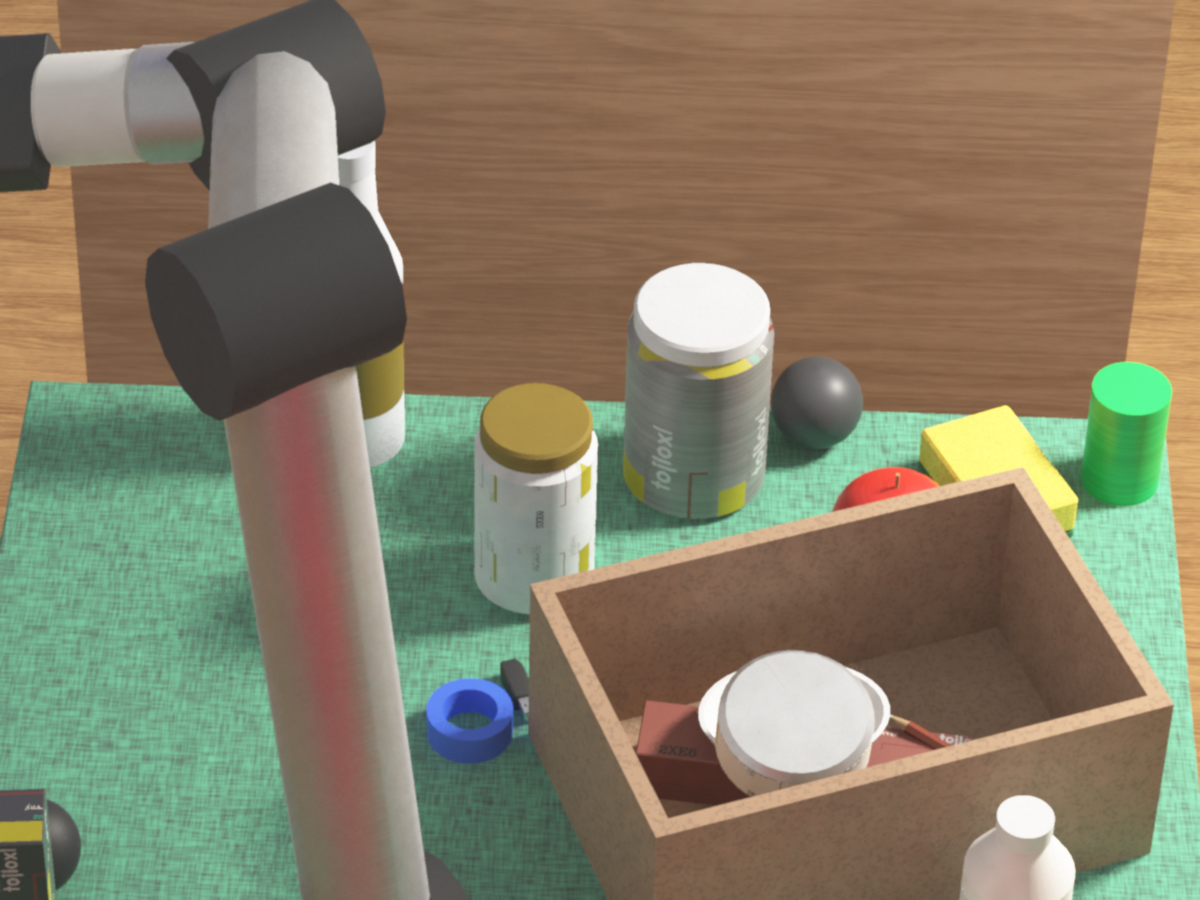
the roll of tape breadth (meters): 0.05
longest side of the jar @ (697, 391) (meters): 0.16
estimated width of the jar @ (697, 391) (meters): 0.09
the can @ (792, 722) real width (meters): 0.09
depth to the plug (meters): 2.51
